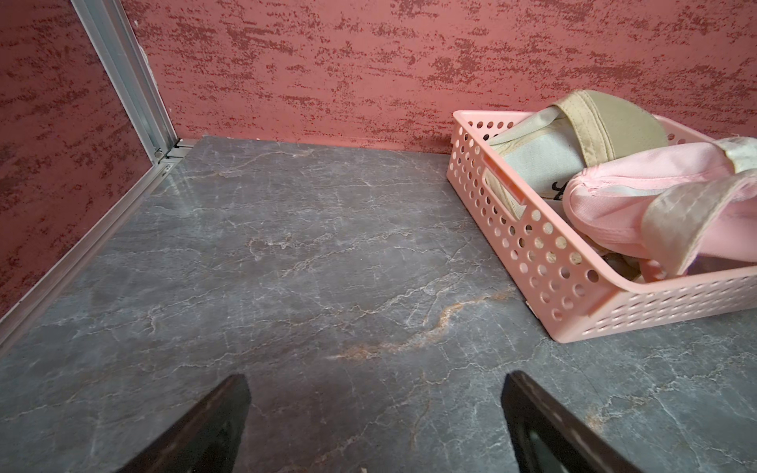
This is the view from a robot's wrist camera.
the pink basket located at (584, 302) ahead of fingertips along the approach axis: 80 millimetres
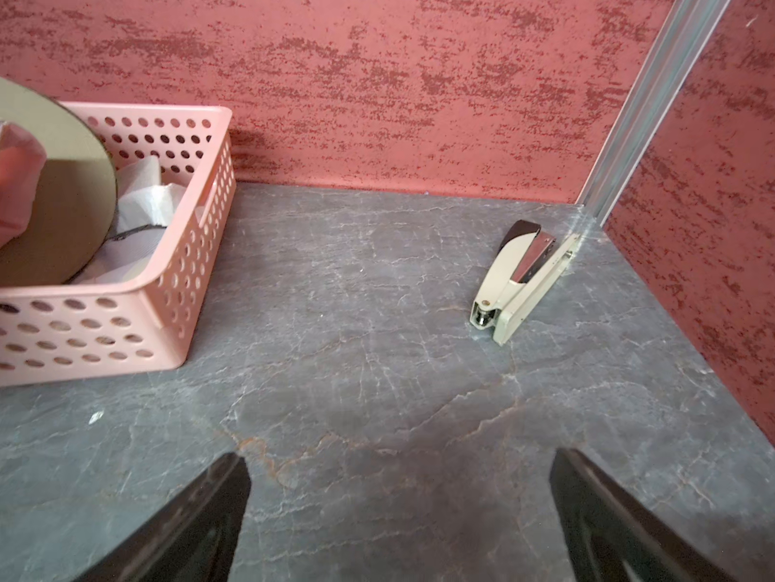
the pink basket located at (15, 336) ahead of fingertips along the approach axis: 82 millimetres
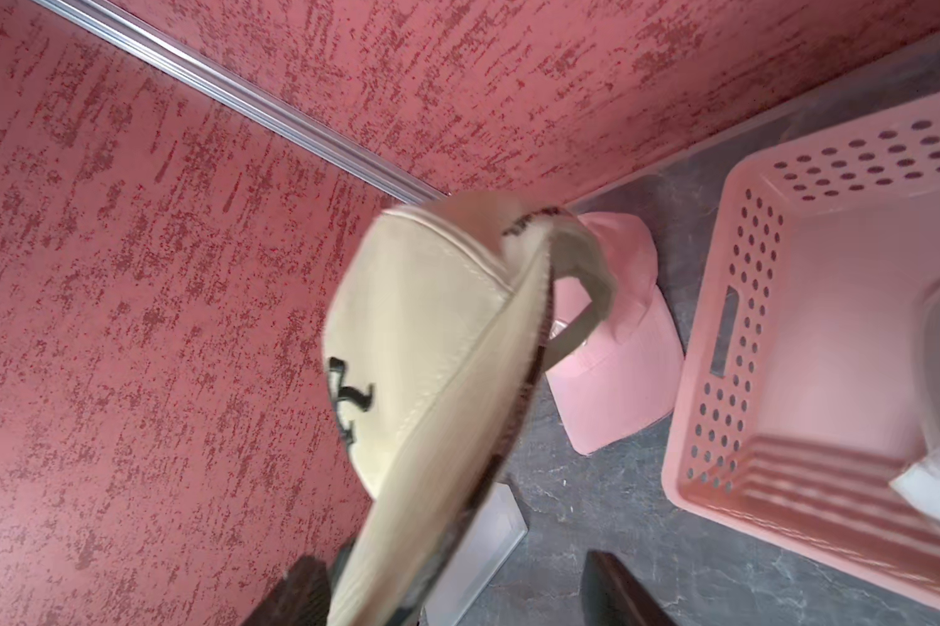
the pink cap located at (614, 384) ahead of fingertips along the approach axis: 303 millimetres
